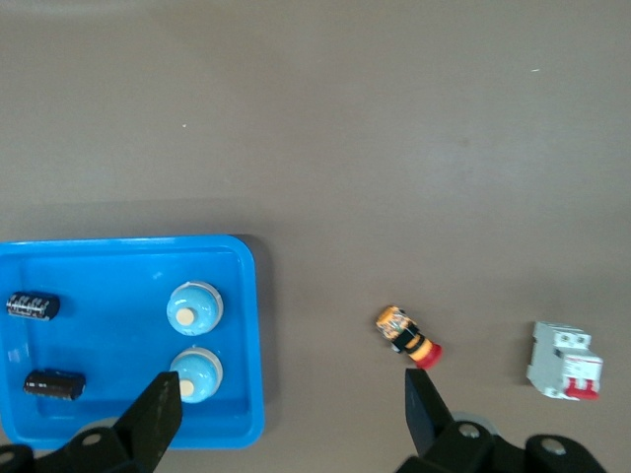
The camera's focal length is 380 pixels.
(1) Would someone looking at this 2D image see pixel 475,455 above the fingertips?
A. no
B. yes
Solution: A.
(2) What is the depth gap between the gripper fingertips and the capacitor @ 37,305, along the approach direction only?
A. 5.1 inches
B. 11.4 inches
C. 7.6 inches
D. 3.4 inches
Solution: B.
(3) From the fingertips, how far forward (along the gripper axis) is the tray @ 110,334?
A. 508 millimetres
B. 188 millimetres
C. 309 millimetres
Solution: C.
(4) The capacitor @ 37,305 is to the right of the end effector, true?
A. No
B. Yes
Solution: A.
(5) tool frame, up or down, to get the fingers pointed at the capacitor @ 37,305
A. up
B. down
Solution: B.
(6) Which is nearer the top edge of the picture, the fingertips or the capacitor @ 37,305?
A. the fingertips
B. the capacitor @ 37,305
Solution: B.
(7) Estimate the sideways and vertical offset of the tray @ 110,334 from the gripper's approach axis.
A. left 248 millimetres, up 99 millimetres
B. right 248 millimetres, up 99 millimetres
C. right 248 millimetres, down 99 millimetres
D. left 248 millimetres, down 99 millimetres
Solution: D.
